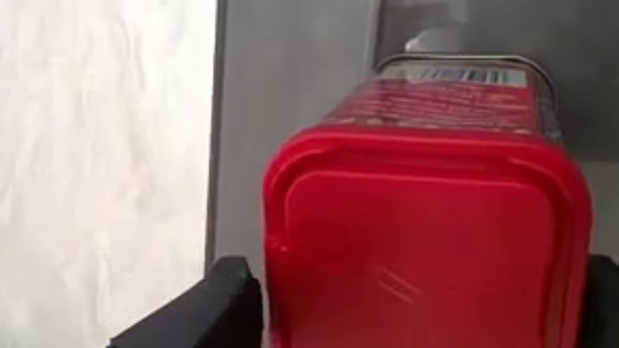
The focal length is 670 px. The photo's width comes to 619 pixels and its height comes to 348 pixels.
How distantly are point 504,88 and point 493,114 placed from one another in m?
0.024

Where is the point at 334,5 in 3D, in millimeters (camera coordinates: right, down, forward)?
(7, -43, 173)

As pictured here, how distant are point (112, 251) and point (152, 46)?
0.219ft

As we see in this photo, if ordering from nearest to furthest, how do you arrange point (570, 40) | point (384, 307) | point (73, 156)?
point (384, 307) < point (570, 40) < point (73, 156)

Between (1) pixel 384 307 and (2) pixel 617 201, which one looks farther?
(2) pixel 617 201

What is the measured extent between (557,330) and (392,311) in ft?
0.076

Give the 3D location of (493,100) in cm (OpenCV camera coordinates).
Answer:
(3.1, -1.2, 11.2)

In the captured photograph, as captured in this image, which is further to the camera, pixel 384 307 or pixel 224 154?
pixel 224 154

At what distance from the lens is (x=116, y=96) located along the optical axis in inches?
7.76

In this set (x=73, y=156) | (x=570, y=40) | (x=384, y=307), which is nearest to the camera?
(x=384, y=307)

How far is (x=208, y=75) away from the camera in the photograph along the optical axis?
0.616ft

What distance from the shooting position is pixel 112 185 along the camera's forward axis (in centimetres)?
20.6

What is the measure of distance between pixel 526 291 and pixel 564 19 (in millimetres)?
92

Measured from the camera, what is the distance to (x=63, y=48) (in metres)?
0.197

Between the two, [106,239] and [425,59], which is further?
[106,239]

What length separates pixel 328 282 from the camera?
9.6 centimetres

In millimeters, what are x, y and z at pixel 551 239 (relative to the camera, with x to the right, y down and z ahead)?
(32, 9, 87)

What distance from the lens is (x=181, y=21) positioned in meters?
0.185

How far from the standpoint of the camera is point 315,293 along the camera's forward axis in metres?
0.097

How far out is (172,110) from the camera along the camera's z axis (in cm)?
19.4

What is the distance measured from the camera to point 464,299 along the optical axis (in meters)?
0.093

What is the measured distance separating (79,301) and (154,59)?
0.086 m
